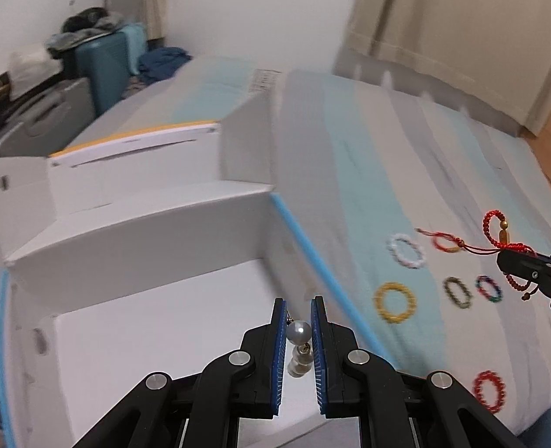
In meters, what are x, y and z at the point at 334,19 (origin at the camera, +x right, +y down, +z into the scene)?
(0.232, -0.907, 0.905)

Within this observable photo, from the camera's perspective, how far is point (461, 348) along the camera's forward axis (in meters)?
0.300

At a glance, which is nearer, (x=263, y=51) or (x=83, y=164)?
(x=83, y=164)

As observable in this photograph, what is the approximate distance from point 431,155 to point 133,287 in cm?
86.5

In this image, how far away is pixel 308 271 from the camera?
0.256m

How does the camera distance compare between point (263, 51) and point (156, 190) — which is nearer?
point (156, 190)

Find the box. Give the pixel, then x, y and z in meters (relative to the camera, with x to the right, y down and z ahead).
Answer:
[160,328], at (-0.141, 0.123, 0.286)

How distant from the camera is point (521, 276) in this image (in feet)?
0.436

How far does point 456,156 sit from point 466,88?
0.522 metres

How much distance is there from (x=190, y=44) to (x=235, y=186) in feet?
3.617

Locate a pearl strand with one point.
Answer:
(299, 342)

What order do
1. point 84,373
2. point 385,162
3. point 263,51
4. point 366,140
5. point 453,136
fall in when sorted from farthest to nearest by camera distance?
point 263,51, point 453,136, point 366,140, point 385,162, point 84,373

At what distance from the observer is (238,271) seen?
1.182ft

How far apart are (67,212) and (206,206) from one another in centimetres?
32.4

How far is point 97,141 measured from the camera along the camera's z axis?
387mm

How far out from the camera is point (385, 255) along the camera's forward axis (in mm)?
411

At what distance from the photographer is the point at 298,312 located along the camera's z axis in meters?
0.306

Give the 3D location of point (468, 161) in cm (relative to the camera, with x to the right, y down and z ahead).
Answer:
(69.4, -24.3, 77.8)

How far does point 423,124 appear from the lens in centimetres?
89.5
